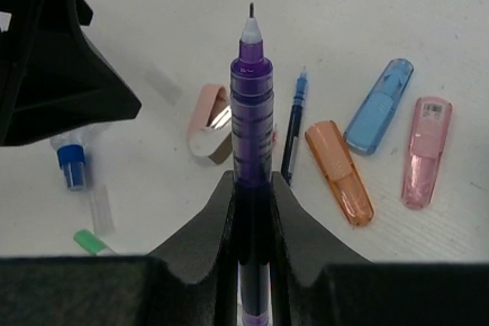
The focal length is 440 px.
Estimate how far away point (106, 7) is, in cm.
47.4
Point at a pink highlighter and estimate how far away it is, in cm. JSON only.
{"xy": [432, 117], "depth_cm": 33.2}
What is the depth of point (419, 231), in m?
0.317
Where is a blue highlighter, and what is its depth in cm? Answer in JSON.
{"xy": [364, 134], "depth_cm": 34.0}
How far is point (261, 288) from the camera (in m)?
0.130
